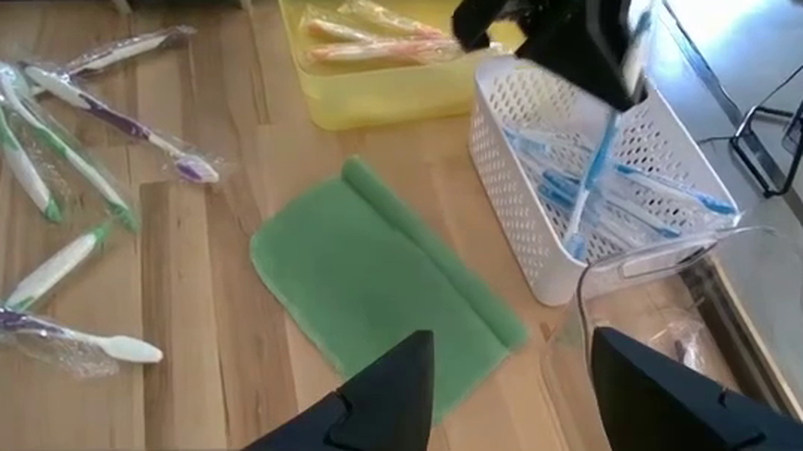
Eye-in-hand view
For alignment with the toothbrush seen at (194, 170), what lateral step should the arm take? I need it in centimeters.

Looks like 22.3 cm left.

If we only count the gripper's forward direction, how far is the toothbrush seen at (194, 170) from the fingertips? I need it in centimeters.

26.7 cm along the approach axis.

